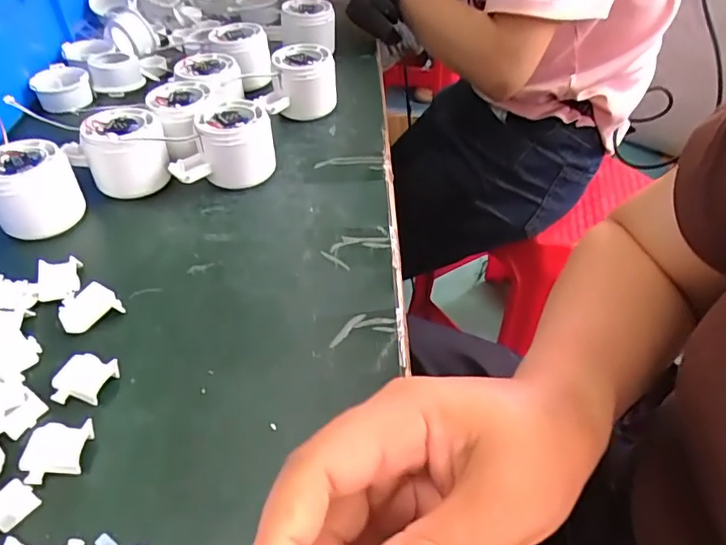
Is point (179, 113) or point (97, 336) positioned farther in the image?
point (179, 113)

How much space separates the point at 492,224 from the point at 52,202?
0.613 m

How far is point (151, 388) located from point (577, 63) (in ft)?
2.211

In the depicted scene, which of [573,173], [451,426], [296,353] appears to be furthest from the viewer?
[573,173]

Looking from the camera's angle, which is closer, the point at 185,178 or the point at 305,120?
the point at 185,178

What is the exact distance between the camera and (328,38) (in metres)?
0.632

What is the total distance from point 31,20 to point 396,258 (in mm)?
447

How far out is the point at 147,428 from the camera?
0.929 ft

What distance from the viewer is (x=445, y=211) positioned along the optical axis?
32.94 inches

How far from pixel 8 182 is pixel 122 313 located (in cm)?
12.4

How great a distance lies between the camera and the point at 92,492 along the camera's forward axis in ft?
0.849

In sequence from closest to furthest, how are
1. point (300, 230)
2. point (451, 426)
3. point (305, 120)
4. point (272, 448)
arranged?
point (451, 426)
point (272, 448)
point (300, 230)
point (305, 120)

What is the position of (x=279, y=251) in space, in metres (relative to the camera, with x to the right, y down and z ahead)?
(-0.057, -0.015, 0.380)

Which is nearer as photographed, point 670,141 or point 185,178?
point 185,178

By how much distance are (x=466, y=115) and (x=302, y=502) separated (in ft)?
2.465

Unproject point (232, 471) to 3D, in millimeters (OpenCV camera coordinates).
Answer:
(-63, 96, 266)

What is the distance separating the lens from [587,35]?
0.670m

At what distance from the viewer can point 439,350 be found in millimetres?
514

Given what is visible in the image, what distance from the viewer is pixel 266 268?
0.365m

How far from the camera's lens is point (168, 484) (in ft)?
0.861

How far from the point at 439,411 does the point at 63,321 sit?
0.844 feet

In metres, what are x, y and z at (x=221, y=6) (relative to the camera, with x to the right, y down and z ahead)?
(-0.177, -0.331, 0.685)

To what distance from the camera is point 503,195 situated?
808mm
